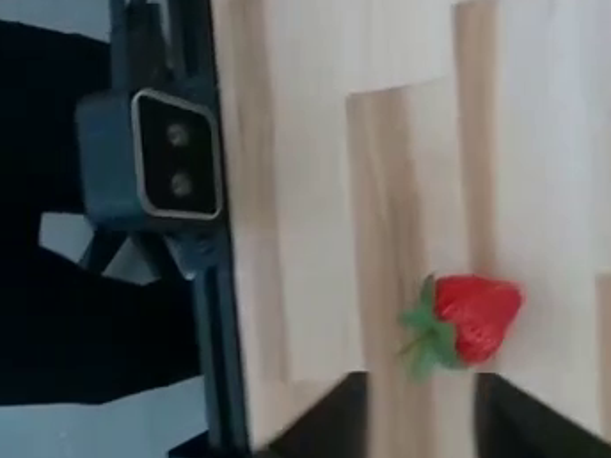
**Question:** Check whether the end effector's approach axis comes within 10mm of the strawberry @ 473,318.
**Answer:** No.

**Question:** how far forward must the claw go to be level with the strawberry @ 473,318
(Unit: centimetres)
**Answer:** 7.7cm.

